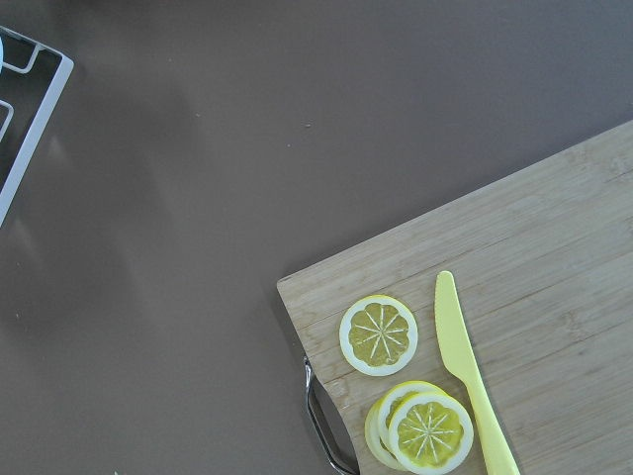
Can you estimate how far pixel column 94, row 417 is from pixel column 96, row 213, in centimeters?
About 16.5 cm apart.
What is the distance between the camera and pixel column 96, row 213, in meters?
0.380 m or so.
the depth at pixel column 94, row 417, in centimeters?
Approximately 37.0 cm.
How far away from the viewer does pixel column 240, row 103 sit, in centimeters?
37.6 cm from the camera.
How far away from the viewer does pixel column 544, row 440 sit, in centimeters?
It's roughly 33.1 cm from the lens.
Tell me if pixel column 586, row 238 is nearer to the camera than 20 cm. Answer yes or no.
No.
